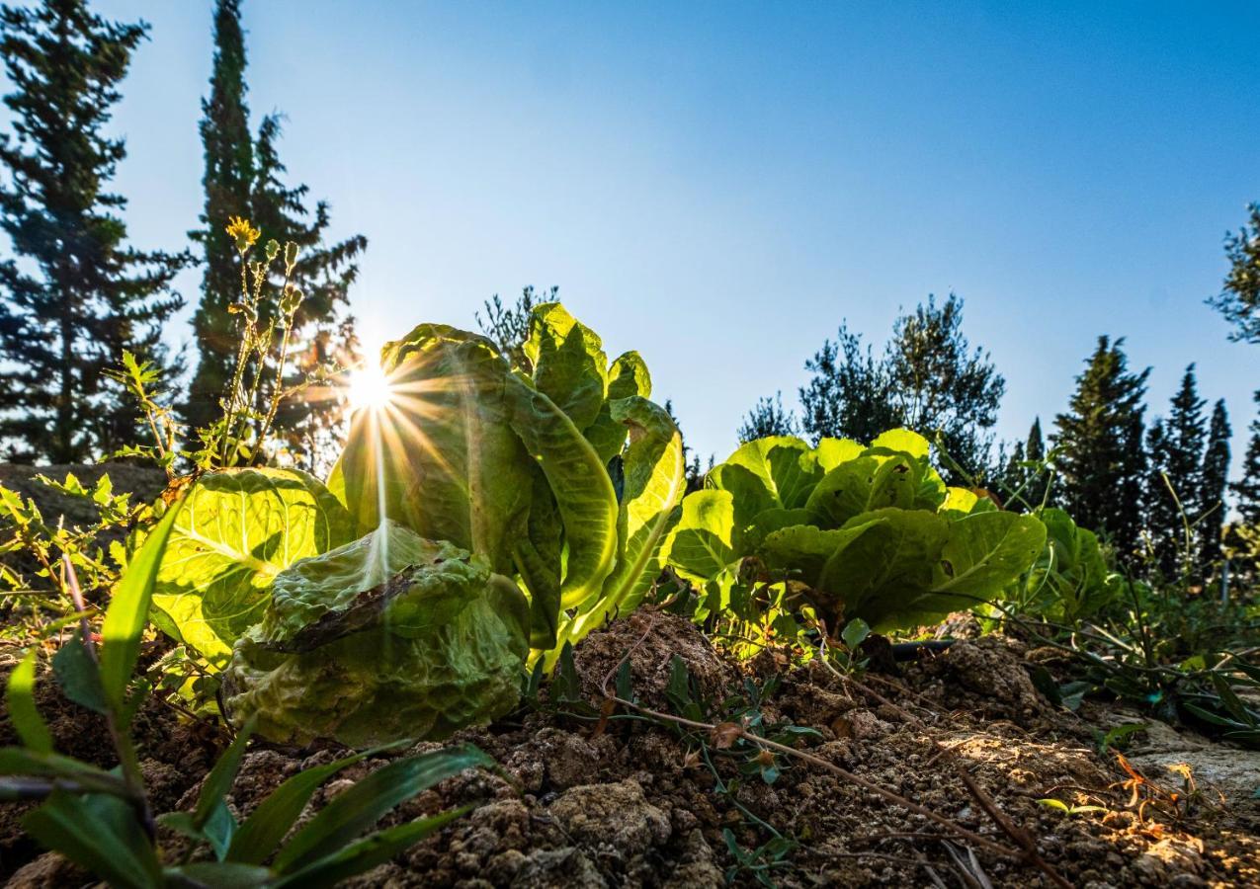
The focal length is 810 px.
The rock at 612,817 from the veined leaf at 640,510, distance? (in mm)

234mm

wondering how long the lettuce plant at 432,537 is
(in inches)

11.5in

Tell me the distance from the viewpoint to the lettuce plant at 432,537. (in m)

0.457m

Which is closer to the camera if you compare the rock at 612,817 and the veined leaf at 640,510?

The rock

